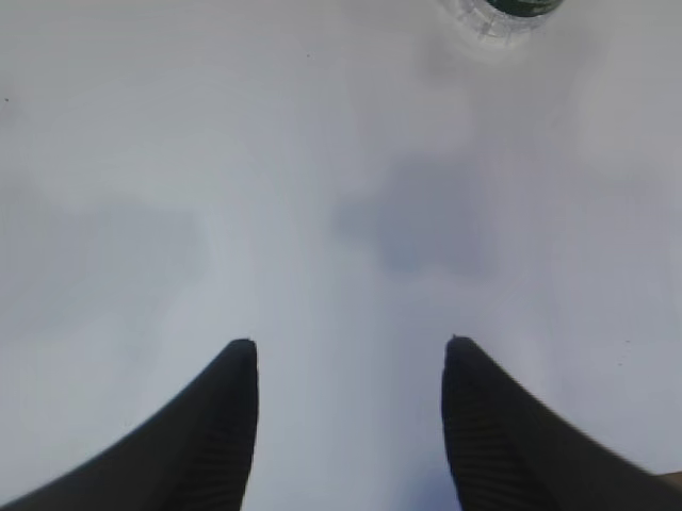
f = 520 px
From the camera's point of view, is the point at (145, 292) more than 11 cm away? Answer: yes
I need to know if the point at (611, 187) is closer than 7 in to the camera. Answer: no
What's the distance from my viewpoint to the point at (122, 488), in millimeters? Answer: approximately 65 mm
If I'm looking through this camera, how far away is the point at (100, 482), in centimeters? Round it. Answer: approximately 7 cm
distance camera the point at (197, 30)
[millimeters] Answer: approximately 293 mm
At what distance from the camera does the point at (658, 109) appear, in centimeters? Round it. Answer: approximately 31 cm
